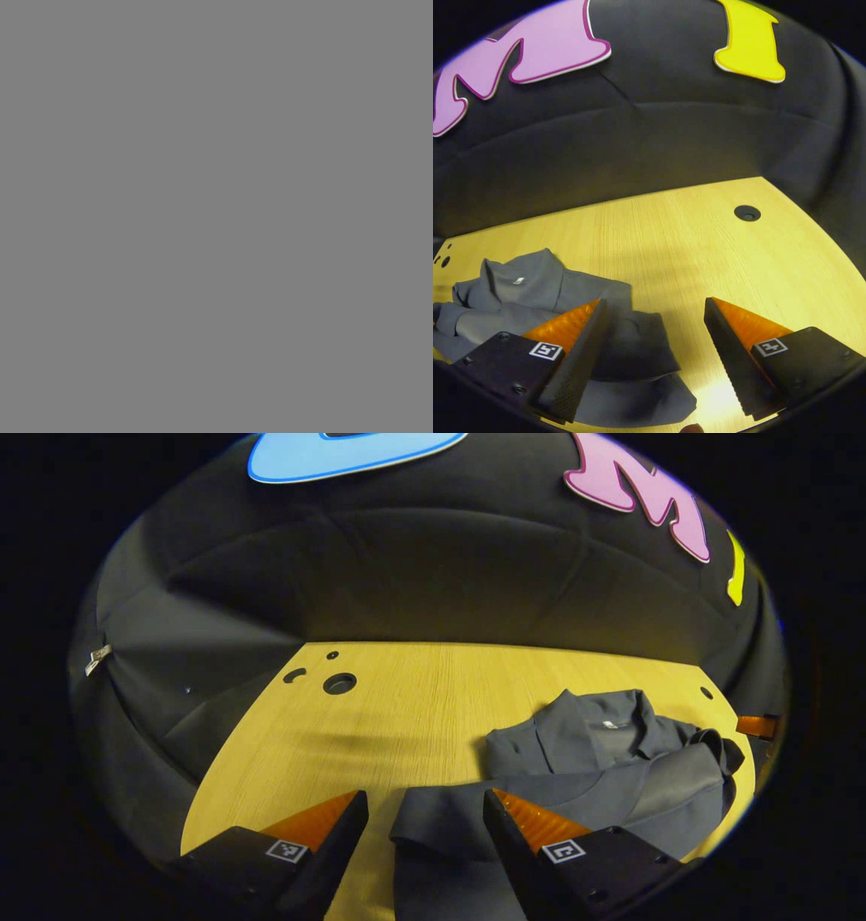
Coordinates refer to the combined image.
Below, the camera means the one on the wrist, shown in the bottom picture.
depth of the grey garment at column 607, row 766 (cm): 21
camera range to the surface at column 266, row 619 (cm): 36
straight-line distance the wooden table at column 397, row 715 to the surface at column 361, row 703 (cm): 5
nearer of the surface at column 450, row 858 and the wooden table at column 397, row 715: surface at column 450, row 858
